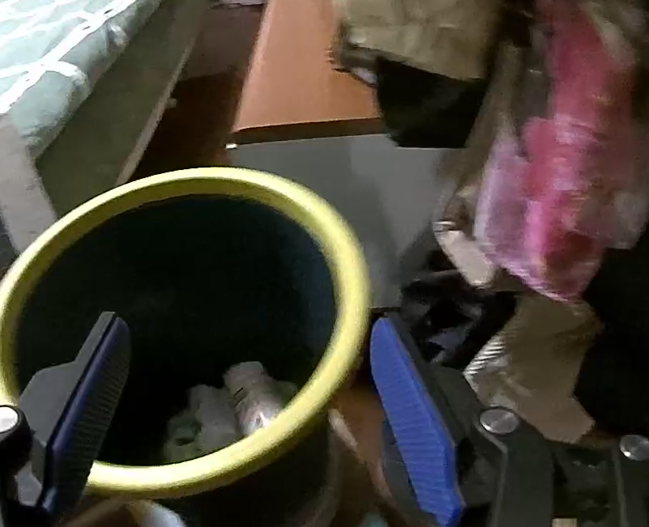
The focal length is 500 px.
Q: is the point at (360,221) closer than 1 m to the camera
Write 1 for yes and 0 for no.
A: 1
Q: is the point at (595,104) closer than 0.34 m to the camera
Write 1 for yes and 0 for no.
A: 1
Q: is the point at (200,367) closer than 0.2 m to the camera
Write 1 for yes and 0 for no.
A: 0
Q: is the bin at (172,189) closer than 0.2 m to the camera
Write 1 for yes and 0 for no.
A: 0
